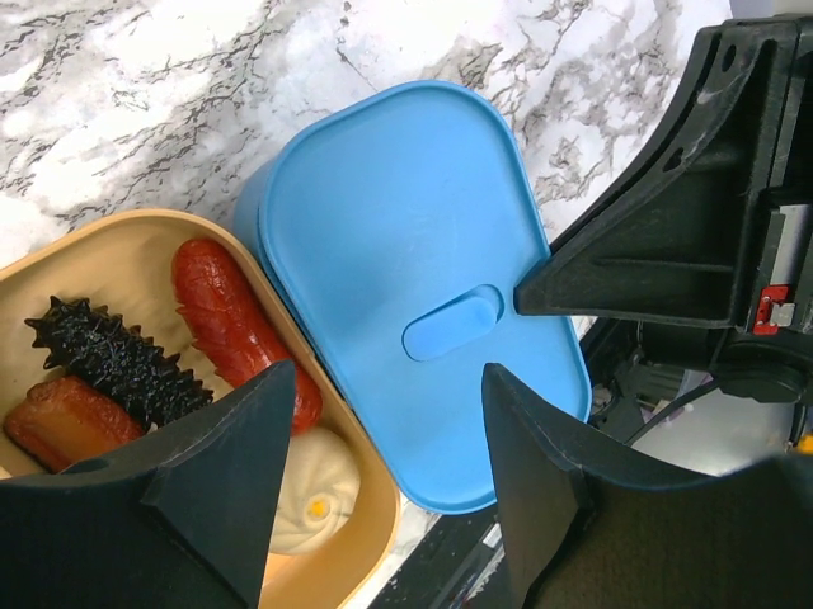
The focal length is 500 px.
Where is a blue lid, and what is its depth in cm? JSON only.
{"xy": [402, 234], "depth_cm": 19.1}
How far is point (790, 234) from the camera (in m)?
0.16
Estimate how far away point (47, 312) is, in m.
0.17
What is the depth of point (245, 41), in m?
0.22
